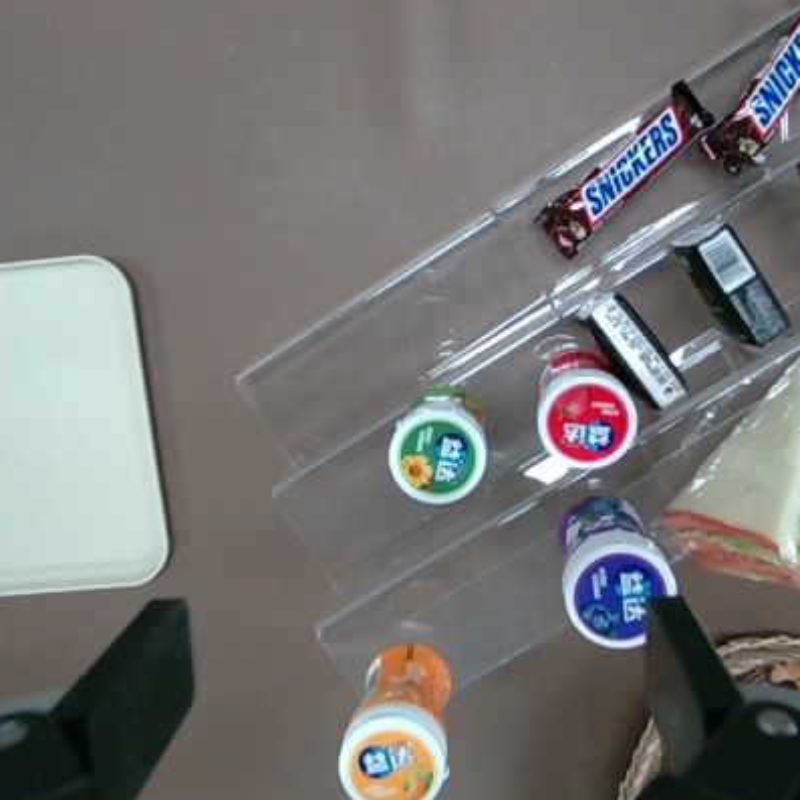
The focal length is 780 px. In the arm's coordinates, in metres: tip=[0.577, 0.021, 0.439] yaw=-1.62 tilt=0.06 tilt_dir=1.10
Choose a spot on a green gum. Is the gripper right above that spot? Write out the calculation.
Green gum: pixel (440, 450)
Going straight down, the gripper lands at: (498, 347)
Gap right in the image ≈ -0.027 m
Gap up in the image ≈ -0.037 m
Image right, in the arm's axes = (cos(yaw), sin(yaw)) = (cos(-1.62), sin(-1.62)) = (-0.049, -0.999)
Image up, in the arm's axes = (-sin(yaw), cos(yaw)) = (0.999, -0.049)
Move = gap right × image right + gap up × image up = -0.027 × (-0.049, -0.999) + (-0.037) × (0.999, -0.049) = (-0.036, 0.029) m
Goal = tip + move = (0.577, 0.021) + (-0.036, 0.029) = (0.541, 0.050) m
Distance to move = √((-0.036)² + 0.029²) = 0.046 m
Lined up (within 0.02 m)? 0.046 ≥ 0.02, so no
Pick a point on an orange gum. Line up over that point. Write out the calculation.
Orange gum: pixel (395, 744)
Going straight down, the gripper lands at: (498, 347)
Gap right in the image ≈ -0.047 m
Gap up in the image ≈ -0.177 m
Image right, in the arm's axes = (cos(yaw), sin(yaw)) = (cos(-1.62), sin(-1.62)) = (-0.049, -0.999)
Image up, in the arm's axes = (-sin(yaw), cos(yaw)) = (0.999, -0.049)
Move = gap right × image right + gap up × image up = -0.047 × (-0.049, -0.999) + (-0.177) × (0.999, -0.049) = (-0.175, 0.056) m
Goal = tip + move = (0.577, 0.021) + (-0.175, 0.056) = (0.402, 0.077) m
Distance to move = √((-0.175)² + 0.056²) = 0.184 m
Lined up before the move (within 0.02 m)? 0.184 ≥ 0.02, so no
